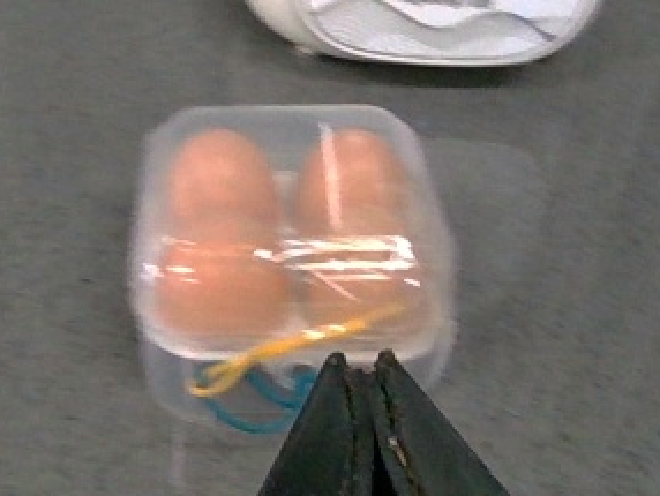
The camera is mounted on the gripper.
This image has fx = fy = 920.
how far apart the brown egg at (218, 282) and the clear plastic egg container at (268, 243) 2 centimeters
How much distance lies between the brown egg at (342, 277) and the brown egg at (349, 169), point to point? 5 centimeters
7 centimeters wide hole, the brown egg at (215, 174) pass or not Yep
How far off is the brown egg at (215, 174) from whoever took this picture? 31 centimeters
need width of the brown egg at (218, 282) 4 centimeters
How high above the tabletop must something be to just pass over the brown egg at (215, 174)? 6 centimeters
